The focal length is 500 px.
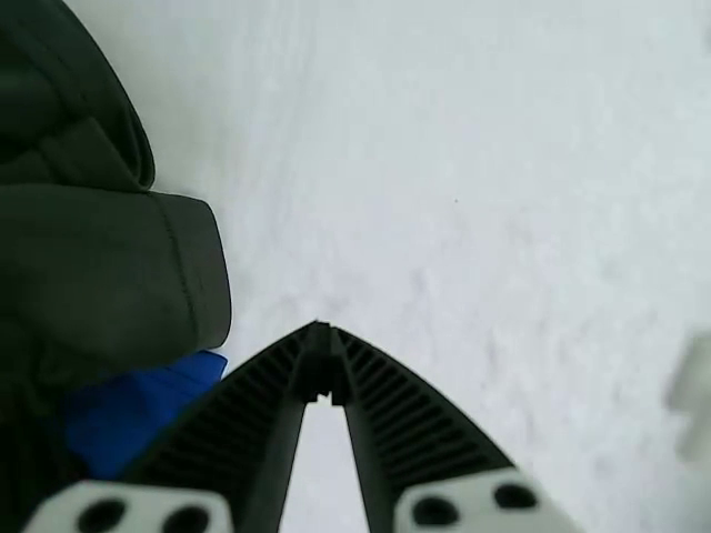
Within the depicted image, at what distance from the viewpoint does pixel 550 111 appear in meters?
0.19

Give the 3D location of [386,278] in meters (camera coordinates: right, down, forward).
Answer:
(0.012, 0.005, 0.200)

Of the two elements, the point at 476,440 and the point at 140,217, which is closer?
the point at 476,440

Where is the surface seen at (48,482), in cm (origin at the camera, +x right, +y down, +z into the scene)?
(-10.6, 7.5, 17.3)

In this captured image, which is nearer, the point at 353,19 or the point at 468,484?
the point at 468,484

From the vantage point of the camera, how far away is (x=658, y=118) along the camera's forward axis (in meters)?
0.19

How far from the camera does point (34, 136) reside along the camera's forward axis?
158mm

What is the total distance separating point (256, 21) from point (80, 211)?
9.1 cm

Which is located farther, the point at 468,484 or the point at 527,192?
the point at 527,192

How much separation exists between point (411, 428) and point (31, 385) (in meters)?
0.15

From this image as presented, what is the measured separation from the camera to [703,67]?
189mm

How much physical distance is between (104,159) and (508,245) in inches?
5.84

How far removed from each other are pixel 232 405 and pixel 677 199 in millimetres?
187

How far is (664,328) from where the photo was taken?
20.5 cm

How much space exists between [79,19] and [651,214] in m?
0.23

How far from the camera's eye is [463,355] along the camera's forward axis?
0.20 m

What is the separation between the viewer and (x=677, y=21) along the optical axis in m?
0.19

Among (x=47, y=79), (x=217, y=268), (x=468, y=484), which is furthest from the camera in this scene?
(x=217, y=268)

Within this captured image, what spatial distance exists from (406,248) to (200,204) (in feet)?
0.26

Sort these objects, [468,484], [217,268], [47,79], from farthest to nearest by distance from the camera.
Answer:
[217,268] → [47,79] → [468,484]

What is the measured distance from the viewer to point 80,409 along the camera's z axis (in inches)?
7.36

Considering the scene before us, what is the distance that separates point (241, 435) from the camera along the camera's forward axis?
0.09m

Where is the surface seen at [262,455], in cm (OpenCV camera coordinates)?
(-1.6, 3.3, 8.7)
